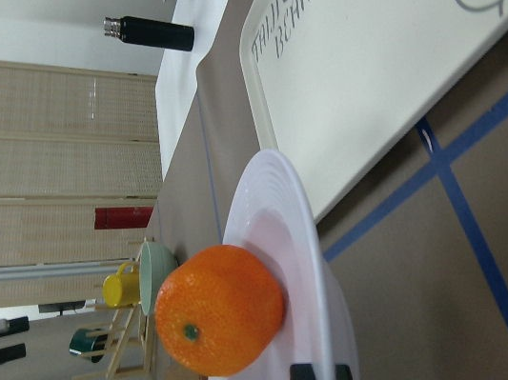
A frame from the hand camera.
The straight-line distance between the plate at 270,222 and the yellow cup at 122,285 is 0.832 m.
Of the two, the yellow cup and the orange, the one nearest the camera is the orange.
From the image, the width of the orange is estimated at 0.059 m.
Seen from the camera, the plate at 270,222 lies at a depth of 0.228 m.
